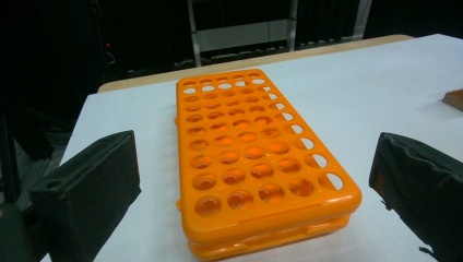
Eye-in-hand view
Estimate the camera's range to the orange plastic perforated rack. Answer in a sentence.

I'd estimate 174mm.

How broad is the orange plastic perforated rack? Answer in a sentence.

It measures about 123mm.

